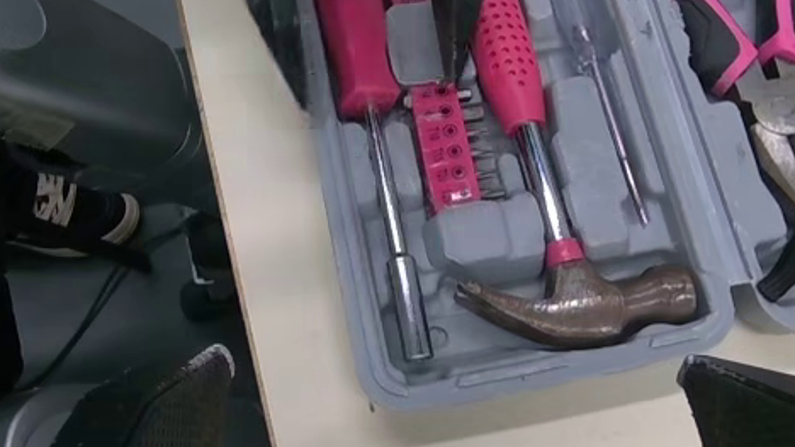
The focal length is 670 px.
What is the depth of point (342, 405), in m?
0.213
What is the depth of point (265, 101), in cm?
24.3
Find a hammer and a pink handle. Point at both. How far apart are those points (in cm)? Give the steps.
Hammer: pixel (585, 310), depth: about 20.6 cm
Pink handle: pixel (354, 22), depth: about 22.6 cm
Offset in the image plane: about 12.3 cm
Depth offset = 22.6 - 20.6 = 2.0 cm
Straight-line distance = sqrt(offset in the image plane^2 + depth offset^2) = sqrt(12.3^2 + 2.0^2) = 12.5 cm
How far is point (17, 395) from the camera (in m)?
0.283
